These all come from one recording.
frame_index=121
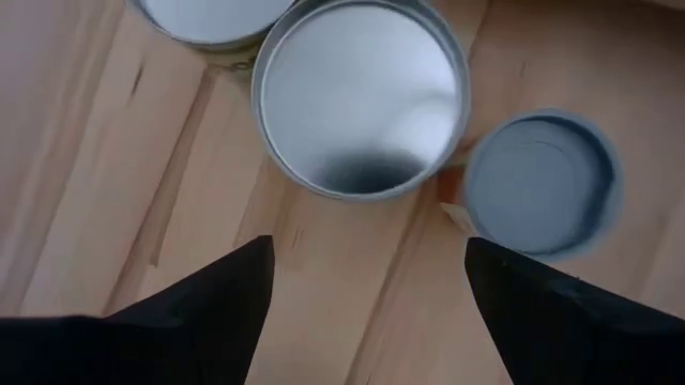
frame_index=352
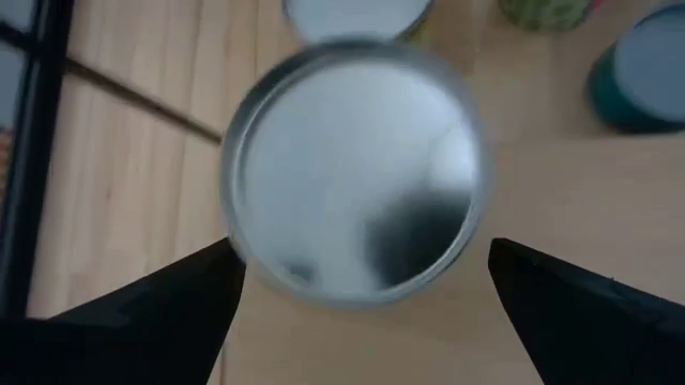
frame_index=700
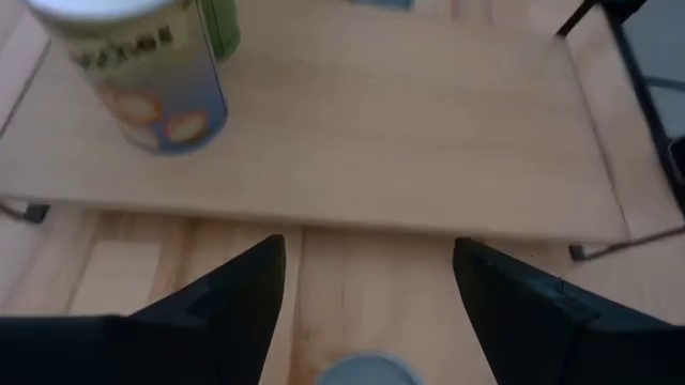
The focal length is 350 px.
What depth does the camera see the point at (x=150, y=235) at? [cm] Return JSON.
{"value_cm": 22.7}
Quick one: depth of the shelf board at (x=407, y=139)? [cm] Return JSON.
{"value_cm": 24.5}
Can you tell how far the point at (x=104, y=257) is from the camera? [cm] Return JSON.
{"value_cm": 21.6}
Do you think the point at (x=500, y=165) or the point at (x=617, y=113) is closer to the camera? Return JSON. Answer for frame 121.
{"value": "point at (x=500, y=165)"}
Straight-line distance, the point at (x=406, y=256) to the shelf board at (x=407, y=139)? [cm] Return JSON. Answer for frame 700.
{"value_cm": 8.4}
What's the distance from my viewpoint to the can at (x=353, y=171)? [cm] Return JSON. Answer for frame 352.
{"value_cm": 7.8}
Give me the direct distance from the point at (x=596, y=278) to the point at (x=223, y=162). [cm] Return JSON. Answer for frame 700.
{"value_cm": 29.6}
